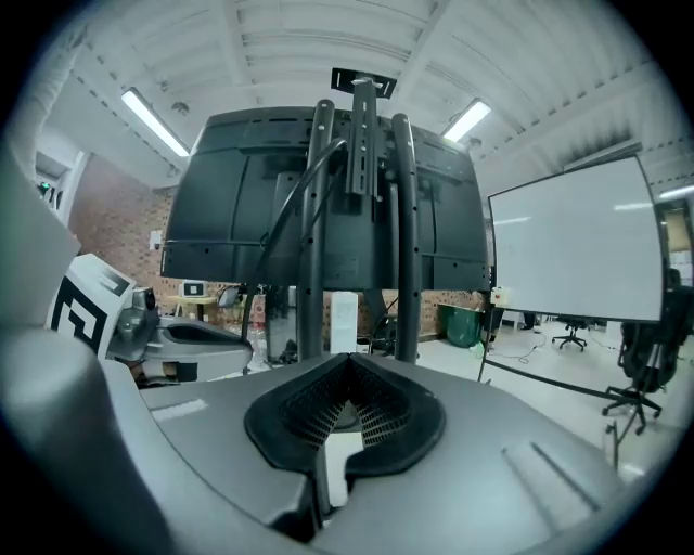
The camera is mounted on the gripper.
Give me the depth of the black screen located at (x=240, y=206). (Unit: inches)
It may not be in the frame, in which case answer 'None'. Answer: approximately 15.4 inches
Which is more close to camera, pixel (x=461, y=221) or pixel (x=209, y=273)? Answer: pixel (x=209, y=273)
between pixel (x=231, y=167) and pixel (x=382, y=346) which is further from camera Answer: pixel (x=382, y=346)
